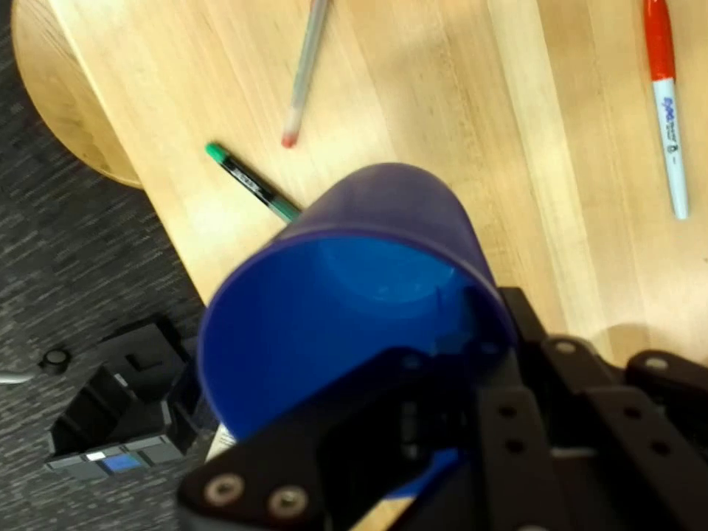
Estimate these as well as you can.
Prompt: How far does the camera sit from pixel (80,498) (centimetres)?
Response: Estimated at 212.8 centimetres.

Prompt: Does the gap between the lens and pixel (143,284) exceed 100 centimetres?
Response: yes

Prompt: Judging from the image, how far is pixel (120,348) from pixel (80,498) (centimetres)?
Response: ~82.1 centimetres

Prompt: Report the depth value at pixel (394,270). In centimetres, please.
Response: Pixel (394,270) sits about 21.9 centimetres away.

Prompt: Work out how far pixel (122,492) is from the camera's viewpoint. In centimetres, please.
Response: I'd say 206.2 centimetres.

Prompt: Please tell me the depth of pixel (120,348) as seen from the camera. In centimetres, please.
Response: 170.6 centimetres, roughly.

